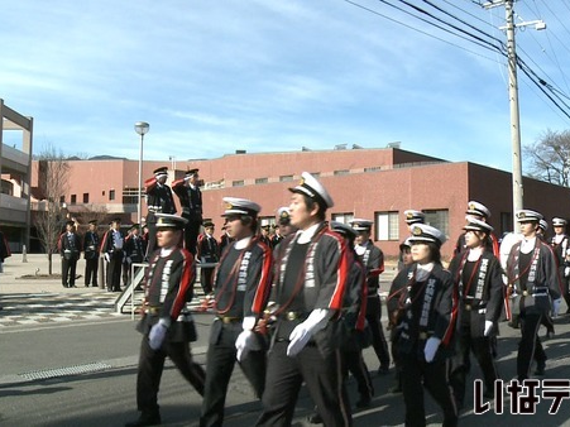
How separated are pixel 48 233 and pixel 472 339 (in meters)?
29.5

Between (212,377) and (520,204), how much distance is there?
15.1 meters

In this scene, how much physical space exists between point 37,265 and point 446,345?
3168 centimetres

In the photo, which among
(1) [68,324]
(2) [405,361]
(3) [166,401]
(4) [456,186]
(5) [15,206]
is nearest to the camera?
(2) [405,361]

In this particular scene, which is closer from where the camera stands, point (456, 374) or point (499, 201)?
point (456, 374)

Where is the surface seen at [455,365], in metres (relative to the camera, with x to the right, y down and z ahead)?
(1.62, 1.44, 6.08)

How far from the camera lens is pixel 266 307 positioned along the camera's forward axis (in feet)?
16.7

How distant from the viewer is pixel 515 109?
18.9 m

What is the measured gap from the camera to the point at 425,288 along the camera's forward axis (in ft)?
17.7

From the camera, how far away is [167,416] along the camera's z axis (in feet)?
20.1

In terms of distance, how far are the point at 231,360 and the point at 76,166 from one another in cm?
6522

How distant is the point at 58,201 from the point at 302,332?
45.0m

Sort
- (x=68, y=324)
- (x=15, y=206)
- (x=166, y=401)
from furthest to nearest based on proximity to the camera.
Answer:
(x=15, y=206) → (x=68, y=324) → (x=166, y=401)

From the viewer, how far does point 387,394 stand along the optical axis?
7099mm

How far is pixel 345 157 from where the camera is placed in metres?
50.6

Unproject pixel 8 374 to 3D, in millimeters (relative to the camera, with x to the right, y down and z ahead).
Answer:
(-3373, 1965, 7931)

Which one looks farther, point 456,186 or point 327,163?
point 327,163

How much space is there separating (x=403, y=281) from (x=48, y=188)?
165 ft

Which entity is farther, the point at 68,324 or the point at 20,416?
the point at 68,324

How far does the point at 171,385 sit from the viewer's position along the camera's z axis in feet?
24.4

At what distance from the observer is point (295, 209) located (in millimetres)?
4652

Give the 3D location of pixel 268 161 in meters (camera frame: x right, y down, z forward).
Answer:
(-1.40, -4.49, 55.26)

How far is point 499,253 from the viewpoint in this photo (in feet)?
28.0
